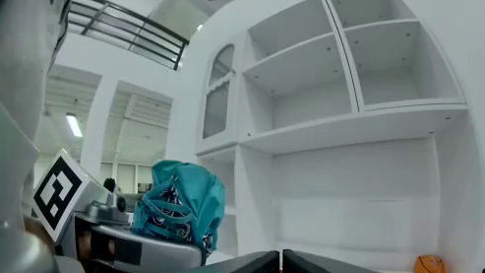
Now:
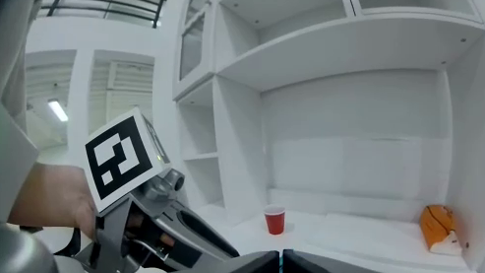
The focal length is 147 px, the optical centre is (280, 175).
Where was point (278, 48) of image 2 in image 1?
[293, 132]
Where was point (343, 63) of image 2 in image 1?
[345, 139]
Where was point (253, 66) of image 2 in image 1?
[271, 141]
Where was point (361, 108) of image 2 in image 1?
[359, 175]
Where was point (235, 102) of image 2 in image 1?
[253, 166]
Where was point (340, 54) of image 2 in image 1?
[342, 135]
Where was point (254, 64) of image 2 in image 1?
[272, 139]
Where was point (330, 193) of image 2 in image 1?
[332, 247]
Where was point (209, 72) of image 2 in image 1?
[232, 141]
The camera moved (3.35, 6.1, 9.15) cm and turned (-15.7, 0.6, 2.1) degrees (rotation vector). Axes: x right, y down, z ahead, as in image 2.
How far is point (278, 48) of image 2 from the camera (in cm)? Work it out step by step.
In image 1: (293, 132)
Lens distortion: too large to triangulate
Estimated depth ≈ 29.3 cm
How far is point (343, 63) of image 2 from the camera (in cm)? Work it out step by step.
In image 1: (345, 139)
Lens distortion: too large to triangulate
Estimated depth ≈ 35.5 cm
